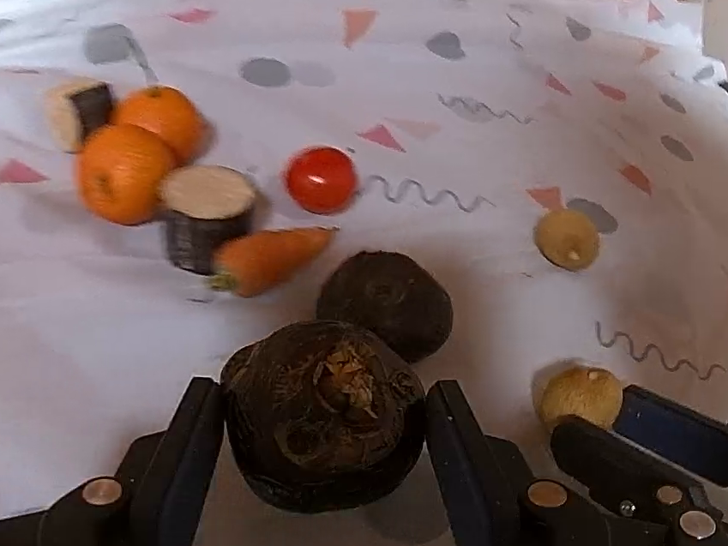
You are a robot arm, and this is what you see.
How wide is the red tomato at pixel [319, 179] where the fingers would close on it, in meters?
0.030 m

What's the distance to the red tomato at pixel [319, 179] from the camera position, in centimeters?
21.3 cm

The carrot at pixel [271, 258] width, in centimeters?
1.9 cm

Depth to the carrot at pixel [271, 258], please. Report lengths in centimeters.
17.9 cm

